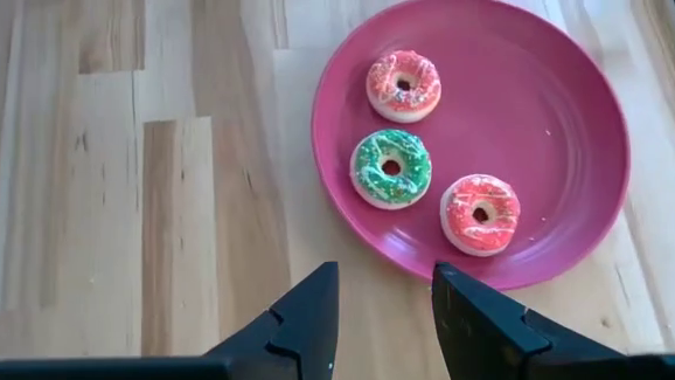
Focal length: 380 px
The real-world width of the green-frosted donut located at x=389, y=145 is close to 1.9 inches.
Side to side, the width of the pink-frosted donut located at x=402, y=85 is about 1.9 inches.
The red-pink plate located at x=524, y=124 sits 10.2 inches from the camera.
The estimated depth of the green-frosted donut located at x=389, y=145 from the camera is 9.2 inches.
